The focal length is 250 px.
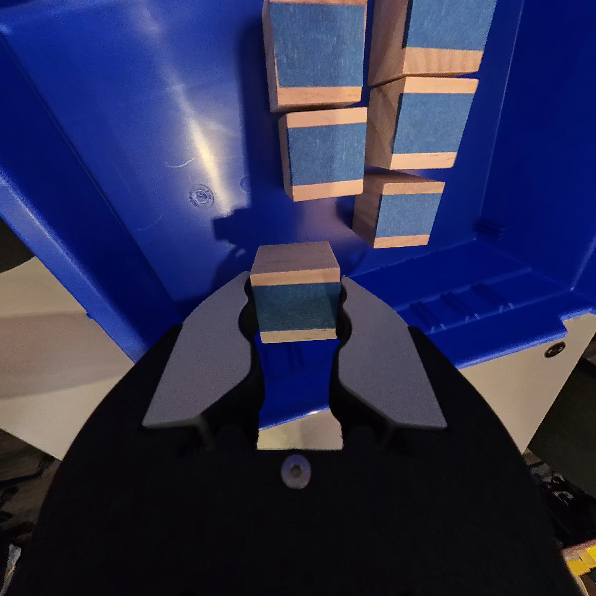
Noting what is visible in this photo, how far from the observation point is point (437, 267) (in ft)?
0.661

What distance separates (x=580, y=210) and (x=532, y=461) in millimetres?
4382

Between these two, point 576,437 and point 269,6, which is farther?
point 576,437

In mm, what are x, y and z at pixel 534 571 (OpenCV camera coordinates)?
(38, 44, 41)

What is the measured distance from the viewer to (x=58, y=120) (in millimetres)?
130

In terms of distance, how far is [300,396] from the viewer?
5.76 inches

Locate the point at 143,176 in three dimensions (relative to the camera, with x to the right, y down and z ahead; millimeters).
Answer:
(-93, -73, 151)

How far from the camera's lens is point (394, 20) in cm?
11.4

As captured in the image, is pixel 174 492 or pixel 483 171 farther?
pixel 483 171

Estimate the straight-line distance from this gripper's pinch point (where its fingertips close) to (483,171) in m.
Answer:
0.168

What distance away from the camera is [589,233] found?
0.470 ft

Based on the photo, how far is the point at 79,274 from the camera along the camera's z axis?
0.128m

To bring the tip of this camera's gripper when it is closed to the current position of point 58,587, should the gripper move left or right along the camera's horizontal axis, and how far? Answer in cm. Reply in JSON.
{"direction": "left", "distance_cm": 3.4}

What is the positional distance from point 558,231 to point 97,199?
28.2cm

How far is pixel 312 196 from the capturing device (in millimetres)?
135

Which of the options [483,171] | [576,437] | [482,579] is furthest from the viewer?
[576,437]

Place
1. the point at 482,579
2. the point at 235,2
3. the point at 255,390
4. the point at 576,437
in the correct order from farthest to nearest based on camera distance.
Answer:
1. the point at 576,437
2. the point at 235,2
3. the point at 255,390
4. the point at 482,579

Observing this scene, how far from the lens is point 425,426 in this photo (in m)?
0.061

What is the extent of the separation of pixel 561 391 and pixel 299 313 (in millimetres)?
897

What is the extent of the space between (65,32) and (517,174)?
264mm

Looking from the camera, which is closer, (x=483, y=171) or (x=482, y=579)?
(x=482, y=579)

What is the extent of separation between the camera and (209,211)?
0.168 meters

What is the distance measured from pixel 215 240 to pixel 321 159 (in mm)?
93

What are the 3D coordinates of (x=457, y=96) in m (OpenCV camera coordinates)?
(0.078, -0.099, 0.123)

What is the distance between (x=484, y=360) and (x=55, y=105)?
266 mm

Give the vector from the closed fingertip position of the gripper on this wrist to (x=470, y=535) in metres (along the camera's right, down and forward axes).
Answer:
(0.029, 0.049, -0.101)

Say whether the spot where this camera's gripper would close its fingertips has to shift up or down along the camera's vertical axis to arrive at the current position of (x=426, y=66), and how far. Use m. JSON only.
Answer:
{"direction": "up", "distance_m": 0.096}
